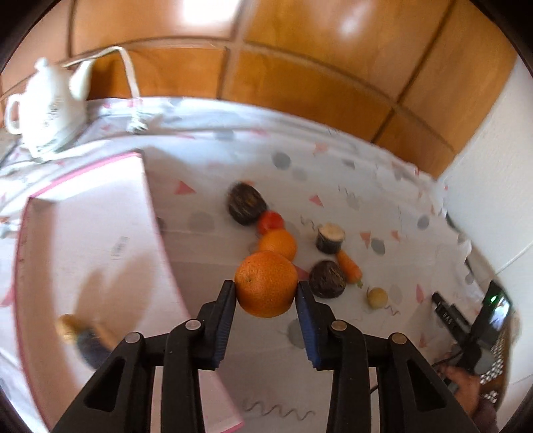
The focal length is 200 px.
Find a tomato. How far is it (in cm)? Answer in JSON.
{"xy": [270, 221], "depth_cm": 21.8}
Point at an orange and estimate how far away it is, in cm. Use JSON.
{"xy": [265, 283], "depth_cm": 10.8}
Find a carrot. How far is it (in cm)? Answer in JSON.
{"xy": [348, 263], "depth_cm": 22.6}
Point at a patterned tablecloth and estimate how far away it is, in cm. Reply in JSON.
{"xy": [333, 173], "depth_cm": 33.4}
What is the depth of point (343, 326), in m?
0.074
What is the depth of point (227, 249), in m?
0.208
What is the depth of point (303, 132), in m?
0.360
